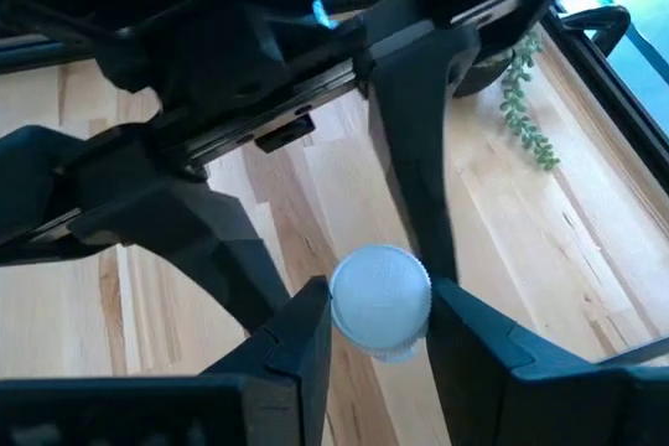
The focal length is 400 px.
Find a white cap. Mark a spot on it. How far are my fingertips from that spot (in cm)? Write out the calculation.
Where the fingertips would meet: pixel (380, 292), depth ≈ 10.9 cm
White cap: pixel (380, 292), depth ≈ 10.2 cm
Ahead = object depth - fingertip depth = 10.2 - 10.9 = -0.7 cm
Right of the fingertips ≈ 0.0 cm
Down from the fingertips ≈ -0.1 cm
Straight-line distance = sqrt(ahead^2 + right^2 + down^2) = sqrt((-0.7)^2 + 0.0^2 + (-0.1)^2) = 0.7 cm
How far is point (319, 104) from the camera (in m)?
0.143
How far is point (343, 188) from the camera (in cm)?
37.1
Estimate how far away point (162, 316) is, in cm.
31.4
